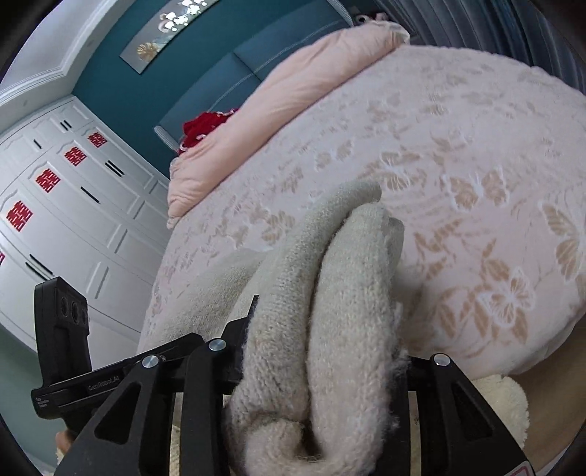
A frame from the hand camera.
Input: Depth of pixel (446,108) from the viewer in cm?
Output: 37.3
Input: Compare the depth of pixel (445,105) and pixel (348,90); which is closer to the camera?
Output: pixel (445,105)
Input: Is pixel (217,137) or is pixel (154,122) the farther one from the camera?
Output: pixel (154,122)
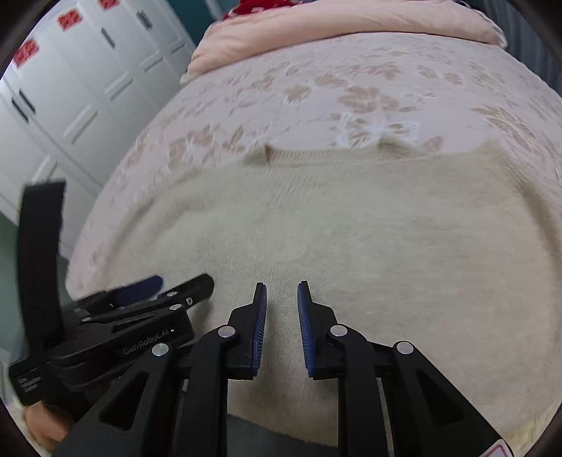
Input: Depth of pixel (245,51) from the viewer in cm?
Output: 65.5
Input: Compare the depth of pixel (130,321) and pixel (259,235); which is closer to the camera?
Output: pixel (130,321)
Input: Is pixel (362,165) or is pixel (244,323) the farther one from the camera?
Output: pixel (362,165)
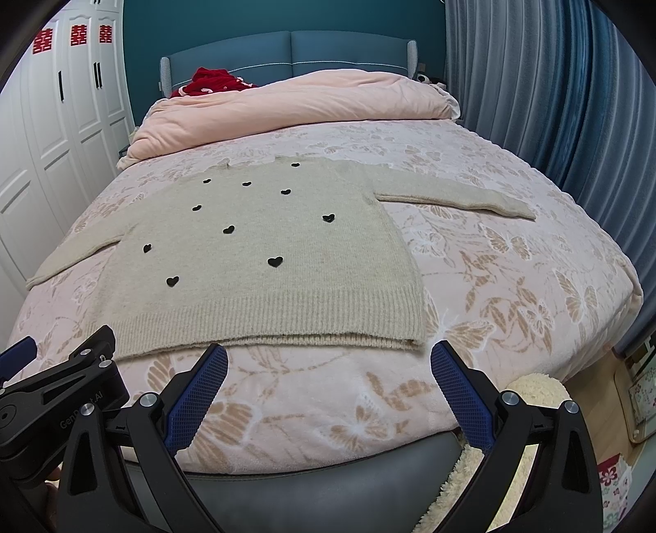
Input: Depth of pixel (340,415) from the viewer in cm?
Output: 20.9
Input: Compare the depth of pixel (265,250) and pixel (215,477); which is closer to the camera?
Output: pixel (215,477)
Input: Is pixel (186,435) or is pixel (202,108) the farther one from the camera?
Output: pixel (202,108)
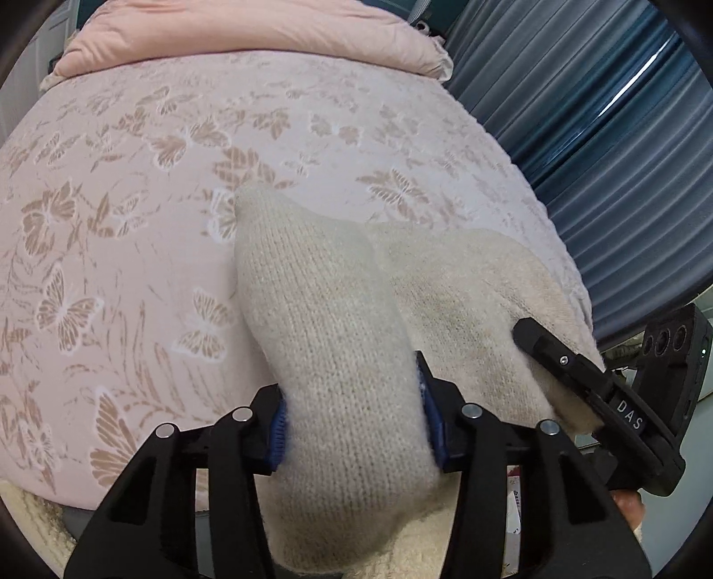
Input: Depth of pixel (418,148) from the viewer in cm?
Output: 59.8
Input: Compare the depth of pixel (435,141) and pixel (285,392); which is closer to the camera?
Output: pixel (285,392)
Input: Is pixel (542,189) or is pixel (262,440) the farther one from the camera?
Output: pixel (542,189)
